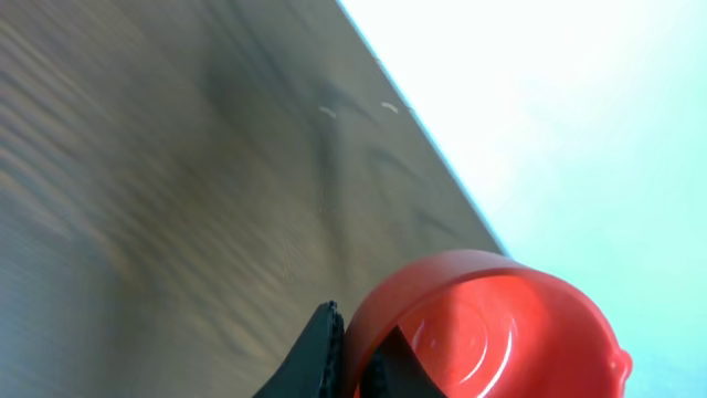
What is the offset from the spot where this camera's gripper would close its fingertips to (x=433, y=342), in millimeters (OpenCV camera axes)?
(24, 9, 11)

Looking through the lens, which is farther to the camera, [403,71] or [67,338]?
[403,71]

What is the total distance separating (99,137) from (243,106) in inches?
4.51

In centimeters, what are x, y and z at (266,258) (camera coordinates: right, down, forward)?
(-8.1, 5.3, 32.5)

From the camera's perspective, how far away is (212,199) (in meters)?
0.297

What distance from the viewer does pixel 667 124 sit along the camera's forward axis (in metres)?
0.343

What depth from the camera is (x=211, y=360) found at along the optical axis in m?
0.285

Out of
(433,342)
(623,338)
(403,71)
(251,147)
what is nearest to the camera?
(433,342)

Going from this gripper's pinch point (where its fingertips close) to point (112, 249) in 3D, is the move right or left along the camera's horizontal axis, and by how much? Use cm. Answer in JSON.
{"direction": "left", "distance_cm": 17.0}

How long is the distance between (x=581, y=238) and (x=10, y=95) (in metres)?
0.614

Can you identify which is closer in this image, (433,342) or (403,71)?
(433,342)

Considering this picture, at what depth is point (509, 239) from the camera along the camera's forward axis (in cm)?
57.9

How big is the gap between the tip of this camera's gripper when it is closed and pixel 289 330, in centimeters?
26.1

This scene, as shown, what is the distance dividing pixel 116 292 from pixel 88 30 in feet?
0.608

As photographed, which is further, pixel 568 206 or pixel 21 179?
pixel 568 206

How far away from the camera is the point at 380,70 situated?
1.459ft

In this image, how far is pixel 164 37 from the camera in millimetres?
283

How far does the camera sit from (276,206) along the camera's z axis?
0.335 meters

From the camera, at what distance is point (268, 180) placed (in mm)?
333

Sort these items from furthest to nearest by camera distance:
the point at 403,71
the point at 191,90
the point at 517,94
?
the point at 403,71 > the point at 517,94 > the point at 191,90

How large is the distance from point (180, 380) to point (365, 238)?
8.57 inches

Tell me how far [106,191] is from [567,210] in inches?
20.16

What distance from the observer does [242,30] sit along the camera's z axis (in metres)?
0.328

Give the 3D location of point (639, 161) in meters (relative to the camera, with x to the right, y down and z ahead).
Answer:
(0.304, -0.040, 0.382)

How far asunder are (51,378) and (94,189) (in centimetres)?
12.1

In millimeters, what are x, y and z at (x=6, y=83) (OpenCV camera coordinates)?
(-217, -72, 221)

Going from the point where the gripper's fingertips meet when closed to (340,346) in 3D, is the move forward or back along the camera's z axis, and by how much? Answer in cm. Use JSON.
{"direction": "back", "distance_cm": 1.7}
